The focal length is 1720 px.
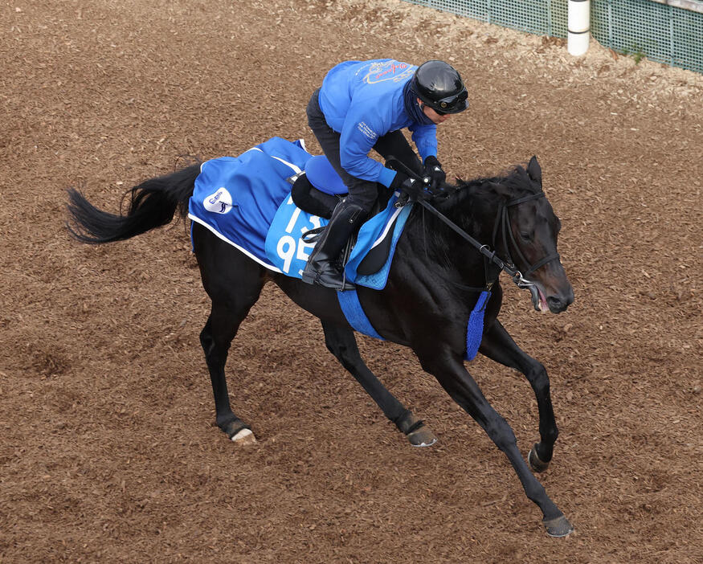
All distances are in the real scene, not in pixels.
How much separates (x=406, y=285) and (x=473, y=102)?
1008 centimetres

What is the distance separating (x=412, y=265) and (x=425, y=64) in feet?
4.83

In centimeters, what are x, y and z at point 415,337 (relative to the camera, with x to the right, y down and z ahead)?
(42, 36, 1122)

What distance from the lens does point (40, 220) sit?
17234 millimetres

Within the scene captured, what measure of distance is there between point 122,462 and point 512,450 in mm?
3169

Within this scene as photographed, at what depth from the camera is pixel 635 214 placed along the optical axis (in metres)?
17.0

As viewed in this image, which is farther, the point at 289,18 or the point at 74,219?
the point at 289,18

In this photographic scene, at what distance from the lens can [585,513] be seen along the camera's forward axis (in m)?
11.5

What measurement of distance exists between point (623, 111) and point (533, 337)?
6227 mm

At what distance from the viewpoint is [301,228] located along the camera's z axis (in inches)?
457

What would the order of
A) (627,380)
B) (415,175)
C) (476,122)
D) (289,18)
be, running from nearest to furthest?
(415,175) < (627,380) < (476,122) < (289,18)

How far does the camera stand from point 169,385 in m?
14.0

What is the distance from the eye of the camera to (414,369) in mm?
14250

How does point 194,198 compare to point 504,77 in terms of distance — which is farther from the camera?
point 504,77

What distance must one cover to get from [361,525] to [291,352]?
3321 mm

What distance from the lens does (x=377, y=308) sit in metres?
11.4

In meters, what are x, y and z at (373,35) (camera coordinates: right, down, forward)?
(0.29, -3.35, 23.44)

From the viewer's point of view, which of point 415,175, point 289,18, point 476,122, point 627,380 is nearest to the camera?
point 415,175

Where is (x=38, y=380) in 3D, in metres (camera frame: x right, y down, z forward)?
(-2.51, 0.79, 13.84)

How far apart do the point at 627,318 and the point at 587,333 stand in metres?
0.42

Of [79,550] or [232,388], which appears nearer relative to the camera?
[79,550]

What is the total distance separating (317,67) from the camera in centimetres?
2212

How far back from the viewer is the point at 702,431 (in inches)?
490
